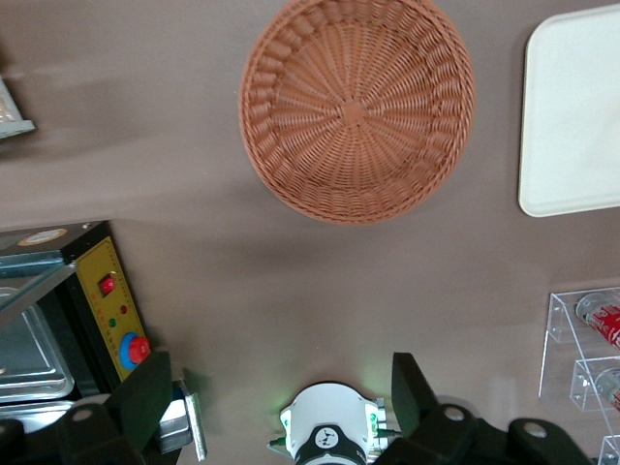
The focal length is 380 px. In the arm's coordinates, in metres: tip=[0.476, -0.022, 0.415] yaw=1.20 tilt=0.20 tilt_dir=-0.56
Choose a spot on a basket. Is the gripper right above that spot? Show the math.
Basket: pixel (356, 99)
Where the gripper would land: (312, 174)
Error right in the picture ~ 0.059 m
Error up in the picture ~ 0.101 m
Picture right, in the arm's axes = (cos(yaw), sin(yaw)) = (cos(1.20), sin(1.20)) = (0.362, 0.932)
Picture up, in the arm's axes = (-sin(yaw), cos(yaw)) = (-0.932, 0.362)
Move = error right * picture right + error up * picture up = 0.059 * (0.362, 0.932) + 0.101 * (-0.932, 0.362) = (-0.073, 0.092) m
Goal = tip + move = (0.476, -0.022) + (-0.073, 0.092) = (0.403, 0.070) m
Distance to move = sqrt((-0.073)**2 + 0.092**2) = 0.117 m
Lined up (within 0.02 m)? 0.117 >= 0.02, so no
